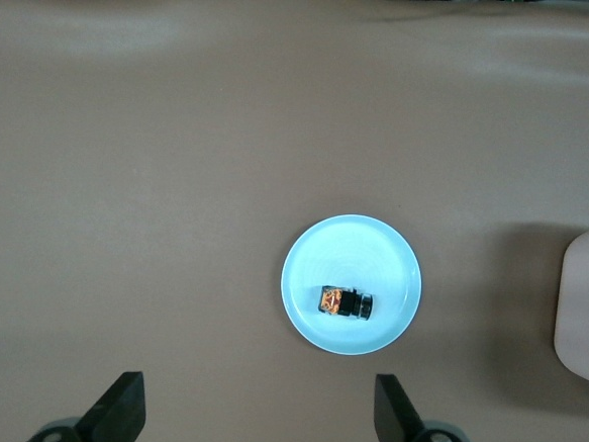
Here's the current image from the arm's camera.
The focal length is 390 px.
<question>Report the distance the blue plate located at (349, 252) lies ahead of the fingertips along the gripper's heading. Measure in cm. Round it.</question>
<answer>37 cm</answer>
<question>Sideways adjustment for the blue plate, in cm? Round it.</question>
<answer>right 10 cm</answer>
